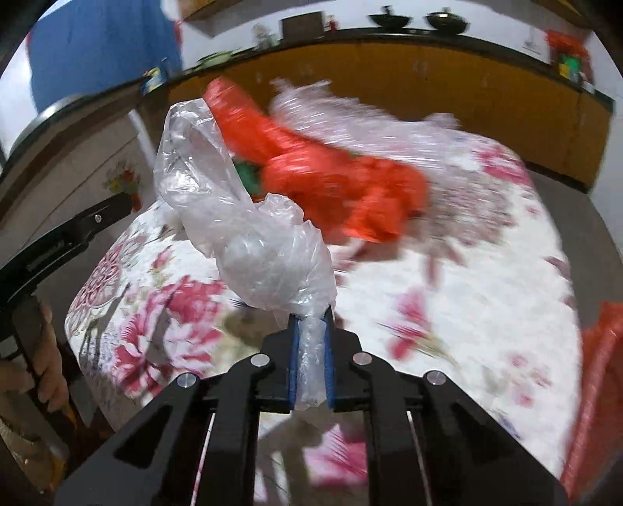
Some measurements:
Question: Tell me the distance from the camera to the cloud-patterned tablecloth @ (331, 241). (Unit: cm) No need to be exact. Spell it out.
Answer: no cloud-patterned tablecloth in this image

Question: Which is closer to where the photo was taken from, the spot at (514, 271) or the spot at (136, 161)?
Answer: the spot at (514, 271)

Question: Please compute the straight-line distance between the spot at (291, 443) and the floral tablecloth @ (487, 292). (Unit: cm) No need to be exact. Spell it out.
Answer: sixteen centimetres

